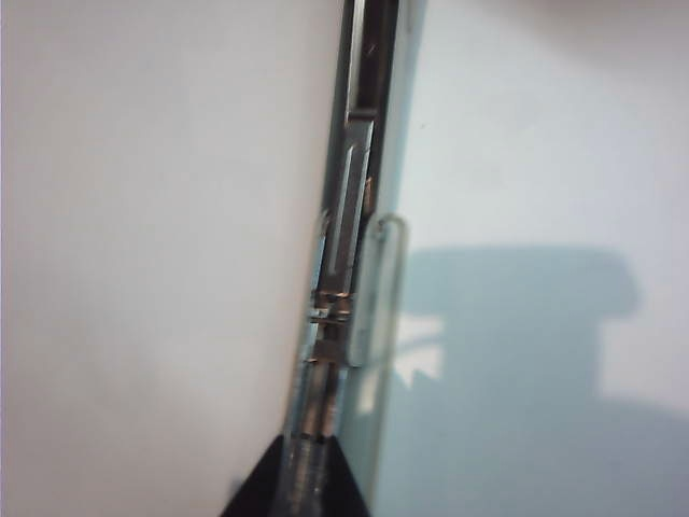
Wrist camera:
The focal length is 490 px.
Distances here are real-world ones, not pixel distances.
What distance separates the spot at pixel x=80, y=255 from the spot at pixel x=366, y=116?
Answer:
Just about 14.8 cm.
depth from camera for the spot at pixel x=546, y=443
Answer:
Close to 16.8 cm.
Is the spot at pixel x=366, y=116 in front of the spot at pixel x=27, y=366, as seen from the camera?
Answer:
yep
Please determine whether the spot at pixel x=80, y=255 is closer to the camera than the spot at pixel x=614, y=269.
Answer:
nope
Tell me the distance from the camera to the spot at pixel x=451, y=142.
Answer:
Its depth is about 19.5 cm.
Range to the spot at pixel x=159, y=210?
Answer:
I'd say 22.0 cm.
